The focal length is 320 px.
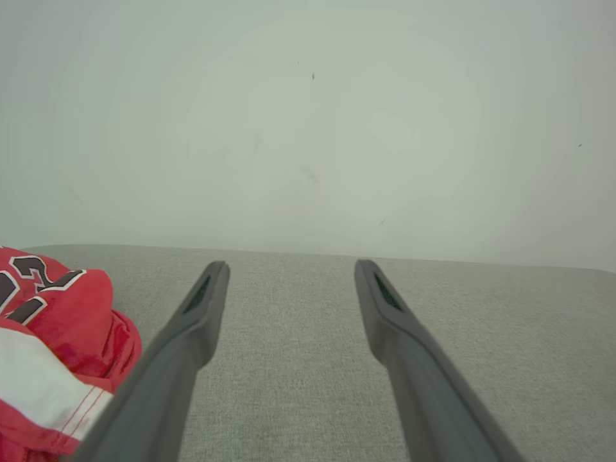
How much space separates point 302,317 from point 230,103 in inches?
14.49

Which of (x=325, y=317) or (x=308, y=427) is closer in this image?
(x=308, y=427)

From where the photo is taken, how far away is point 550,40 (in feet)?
1.796

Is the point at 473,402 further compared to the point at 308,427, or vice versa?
the point at 308,427

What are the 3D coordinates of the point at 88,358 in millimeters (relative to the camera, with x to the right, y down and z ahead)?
(-142, 83, 194)

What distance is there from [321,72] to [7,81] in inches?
19.01

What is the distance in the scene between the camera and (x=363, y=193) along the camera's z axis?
0.609 meters

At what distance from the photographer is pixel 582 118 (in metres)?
0.621

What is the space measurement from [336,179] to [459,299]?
0.294 metres

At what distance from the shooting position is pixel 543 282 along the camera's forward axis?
0.480 metres

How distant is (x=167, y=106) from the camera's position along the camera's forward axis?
19.06 inches

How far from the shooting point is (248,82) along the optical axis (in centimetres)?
49.2

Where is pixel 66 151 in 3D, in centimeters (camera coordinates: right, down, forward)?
(-39.6, -13.0, 48.2)

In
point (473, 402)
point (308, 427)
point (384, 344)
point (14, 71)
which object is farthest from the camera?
point (14, 71)

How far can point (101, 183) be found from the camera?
0.513 meters

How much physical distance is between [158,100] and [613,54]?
804mm

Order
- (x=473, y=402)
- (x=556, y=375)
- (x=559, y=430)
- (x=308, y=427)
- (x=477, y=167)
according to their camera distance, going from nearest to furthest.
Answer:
(x=473, y=402) → (x=308, y=427) → (x=559, y=430) → (x=556, y=375) → (x=477, y=167)

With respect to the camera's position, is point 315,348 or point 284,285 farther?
point 284,285

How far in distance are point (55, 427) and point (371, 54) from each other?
0.571m

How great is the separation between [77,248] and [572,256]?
99.4 cm

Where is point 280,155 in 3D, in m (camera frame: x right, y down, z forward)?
(-0.050, -0.131, 0.550)

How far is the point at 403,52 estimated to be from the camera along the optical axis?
0.515 metres

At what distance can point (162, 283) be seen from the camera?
0.327 m
